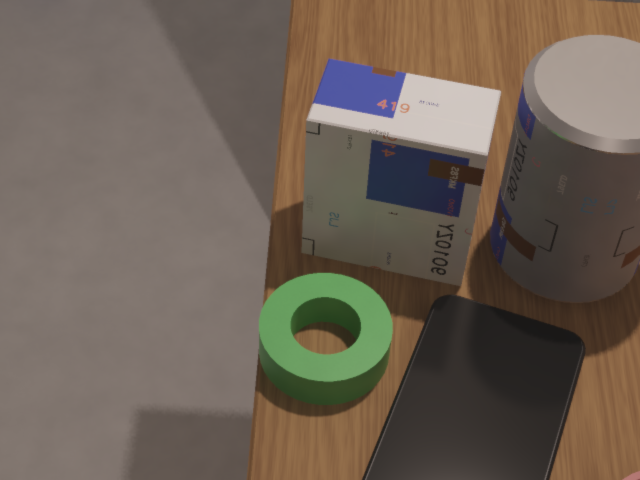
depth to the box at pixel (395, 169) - 53.5 centimeters
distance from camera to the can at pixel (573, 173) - 51.3 centimeters
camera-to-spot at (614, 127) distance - 50.2 centimeters
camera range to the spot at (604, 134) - 49.9 centimeters
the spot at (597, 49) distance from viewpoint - 53.4 centimeters
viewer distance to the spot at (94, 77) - 156.0 centimeters
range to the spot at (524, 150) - 53.0 centimeters
